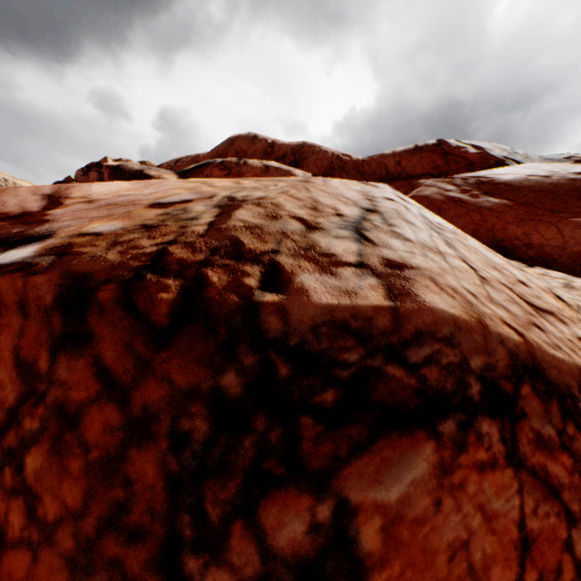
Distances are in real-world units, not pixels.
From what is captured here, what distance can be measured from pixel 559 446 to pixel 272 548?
121 inches

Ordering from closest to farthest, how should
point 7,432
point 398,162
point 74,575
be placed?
point 74,575 → point 7,432 → point 398,162

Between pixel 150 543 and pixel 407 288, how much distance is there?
9.13 ft

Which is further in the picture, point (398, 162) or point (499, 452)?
point (398, 162)

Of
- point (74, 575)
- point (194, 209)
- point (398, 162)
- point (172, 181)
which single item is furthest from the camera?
point (398, 162)

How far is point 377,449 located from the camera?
7.27ft

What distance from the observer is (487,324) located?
116 inches

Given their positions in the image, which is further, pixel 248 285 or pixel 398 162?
pixel 398 162

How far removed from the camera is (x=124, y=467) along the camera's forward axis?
1908mm

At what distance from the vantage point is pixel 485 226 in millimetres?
10383

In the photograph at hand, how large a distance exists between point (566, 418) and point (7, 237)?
635 cm

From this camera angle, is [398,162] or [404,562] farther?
[398,162]

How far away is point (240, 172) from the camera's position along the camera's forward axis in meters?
14.4

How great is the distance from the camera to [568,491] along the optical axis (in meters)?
2.90

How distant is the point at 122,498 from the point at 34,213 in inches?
154

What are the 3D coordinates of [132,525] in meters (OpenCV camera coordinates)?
(-1.01, 1.50, 1.86)

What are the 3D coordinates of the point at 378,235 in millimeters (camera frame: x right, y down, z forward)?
(1101, -690, 3650)

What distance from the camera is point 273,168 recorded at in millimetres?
14383

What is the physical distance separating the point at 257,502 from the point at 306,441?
49 cm

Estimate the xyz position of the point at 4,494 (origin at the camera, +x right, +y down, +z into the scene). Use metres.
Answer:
(-2.20, 1.56, 2.23)

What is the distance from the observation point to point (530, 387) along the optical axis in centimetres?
299

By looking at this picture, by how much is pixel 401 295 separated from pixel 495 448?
1.61 metres

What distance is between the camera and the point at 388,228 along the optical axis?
387 centimetres
